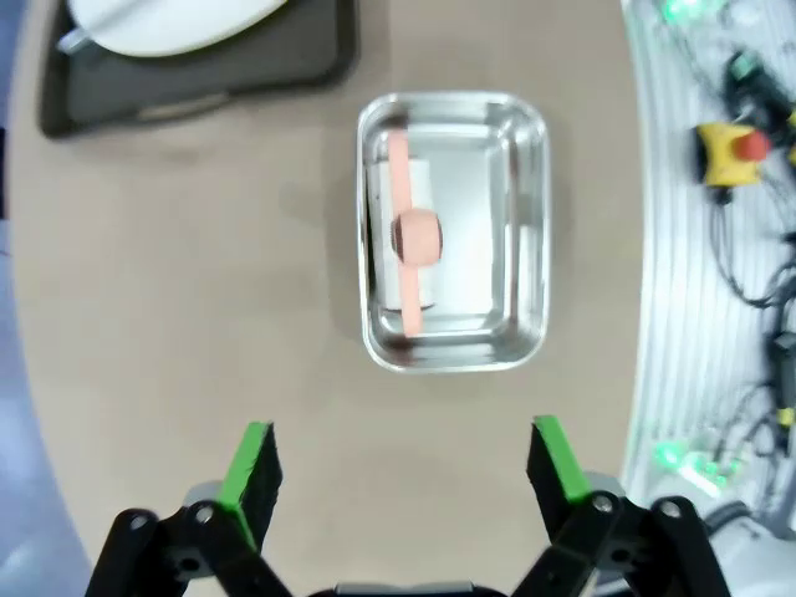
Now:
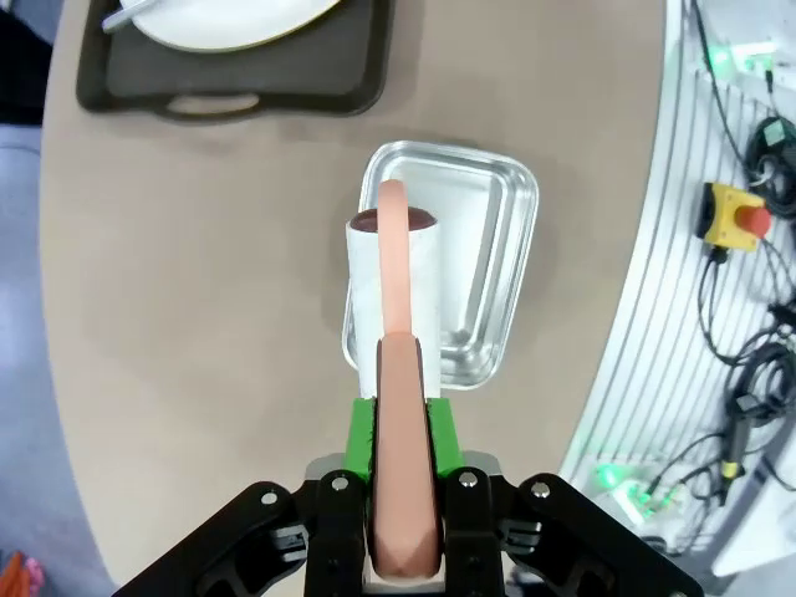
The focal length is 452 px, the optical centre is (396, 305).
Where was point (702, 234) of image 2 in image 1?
[700, 179]
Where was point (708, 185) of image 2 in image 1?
[695, 129]
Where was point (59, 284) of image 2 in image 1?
[38, 339]
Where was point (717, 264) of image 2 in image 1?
[721, 206]
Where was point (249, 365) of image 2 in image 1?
[259, 393]
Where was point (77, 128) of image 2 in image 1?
[41, 159]
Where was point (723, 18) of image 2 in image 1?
out of view
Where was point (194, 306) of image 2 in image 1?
[187, 335]
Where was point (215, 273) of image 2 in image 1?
[206, 292]
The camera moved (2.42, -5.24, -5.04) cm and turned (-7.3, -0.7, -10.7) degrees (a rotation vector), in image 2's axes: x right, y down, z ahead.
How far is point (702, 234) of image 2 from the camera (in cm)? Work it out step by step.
Match in image 1: (700, 179)
Lens distortion: too large to triangulate
Depth by eye: about 52.3 cm
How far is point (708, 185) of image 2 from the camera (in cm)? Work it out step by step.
Match in image 1: (695, 129)
Lens distortion: too large to triangulate
Depth by eye: about 49.7 cm
